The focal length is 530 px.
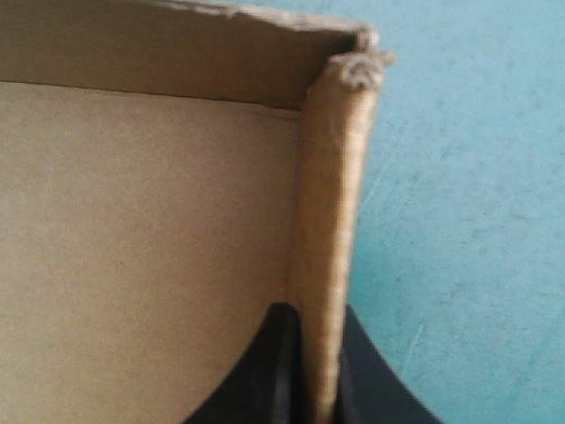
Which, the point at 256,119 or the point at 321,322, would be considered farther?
the point at 256,119

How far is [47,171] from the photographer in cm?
15.3

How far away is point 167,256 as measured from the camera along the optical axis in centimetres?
15.4

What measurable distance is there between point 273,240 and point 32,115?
75 millimetres

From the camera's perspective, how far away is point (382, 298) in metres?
0.173

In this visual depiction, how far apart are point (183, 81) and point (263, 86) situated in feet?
0.065

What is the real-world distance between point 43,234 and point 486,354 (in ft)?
0.467

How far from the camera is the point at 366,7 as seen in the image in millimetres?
162

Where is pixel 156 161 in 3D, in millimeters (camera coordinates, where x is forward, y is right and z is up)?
(151, -35, 14)

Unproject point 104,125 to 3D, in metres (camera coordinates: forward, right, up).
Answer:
(0.150, -0.049, 0.024)

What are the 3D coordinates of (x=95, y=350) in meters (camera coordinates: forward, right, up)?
(0.158, -0.054, -0.040)

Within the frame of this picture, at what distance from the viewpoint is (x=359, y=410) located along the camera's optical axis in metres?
0.078

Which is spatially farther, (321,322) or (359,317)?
(359,317)

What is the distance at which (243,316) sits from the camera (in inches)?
6.19

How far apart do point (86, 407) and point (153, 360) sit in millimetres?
24

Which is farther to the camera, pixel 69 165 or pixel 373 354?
pixel 69 165

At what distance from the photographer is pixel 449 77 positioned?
0.538 feet

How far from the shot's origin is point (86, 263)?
155mm

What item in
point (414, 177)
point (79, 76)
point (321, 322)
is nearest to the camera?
point (321, 322)

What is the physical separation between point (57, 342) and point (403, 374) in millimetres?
108

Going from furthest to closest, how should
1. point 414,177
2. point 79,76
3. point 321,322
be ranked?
point 414,177, point 79,76, point 321,322

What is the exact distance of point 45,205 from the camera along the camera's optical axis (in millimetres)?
154
